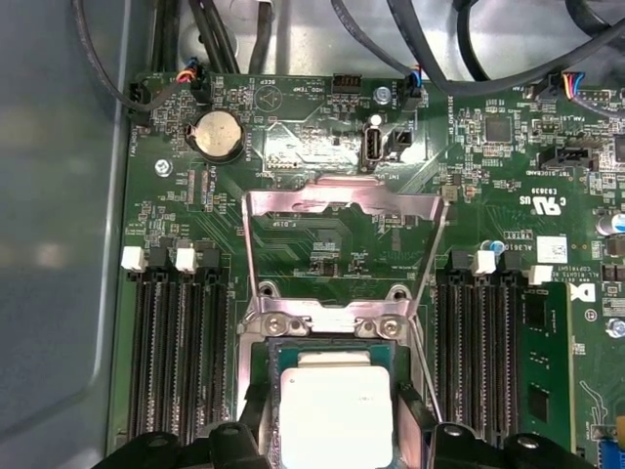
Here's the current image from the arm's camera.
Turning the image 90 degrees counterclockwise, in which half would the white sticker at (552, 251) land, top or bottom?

Top

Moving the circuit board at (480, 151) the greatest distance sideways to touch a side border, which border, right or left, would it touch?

Left

